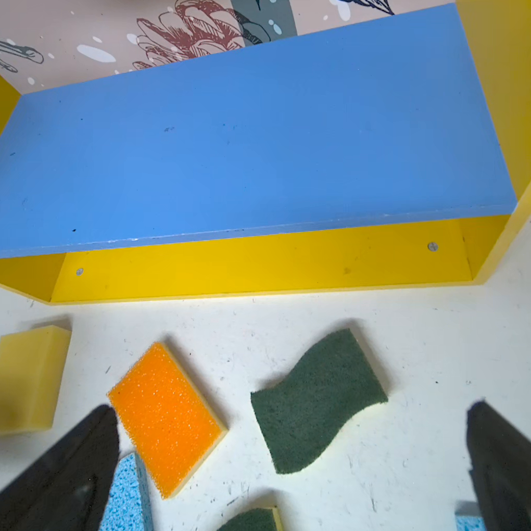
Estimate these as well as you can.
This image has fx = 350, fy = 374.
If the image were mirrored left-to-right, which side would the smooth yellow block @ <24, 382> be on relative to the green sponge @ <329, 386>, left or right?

right

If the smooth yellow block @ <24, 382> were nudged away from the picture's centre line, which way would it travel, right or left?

left

